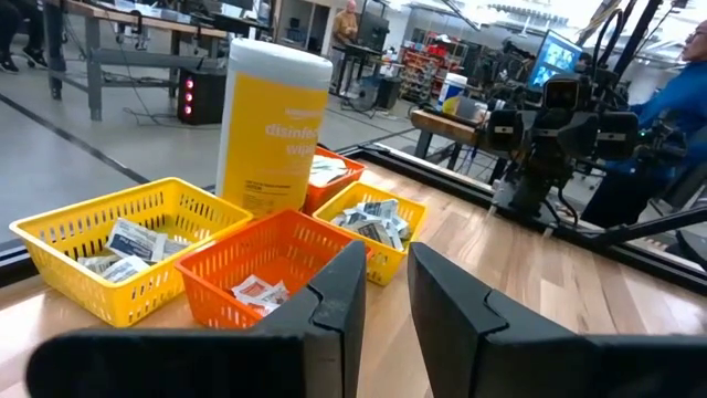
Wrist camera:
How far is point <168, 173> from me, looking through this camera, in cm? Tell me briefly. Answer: Along the camera's viewing axis, point <168, 173> is 240.6 centimeters out.
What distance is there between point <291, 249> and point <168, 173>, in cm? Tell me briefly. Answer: The real-world distance between point <291, 249> and point <168, 173> is approximately 234.8 centimeters.
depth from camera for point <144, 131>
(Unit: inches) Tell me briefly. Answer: In this image, the depth of point <144, 131> is roughly 120.0 inches.
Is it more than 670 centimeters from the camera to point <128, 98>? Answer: No
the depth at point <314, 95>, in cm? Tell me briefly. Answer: From the viewpoint of this photo, point <314, 95> is 36.3 centimeters away.
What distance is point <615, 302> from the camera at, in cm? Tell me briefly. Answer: The z-distance from the camera to point <615, 302> is 46.9 centimeters.
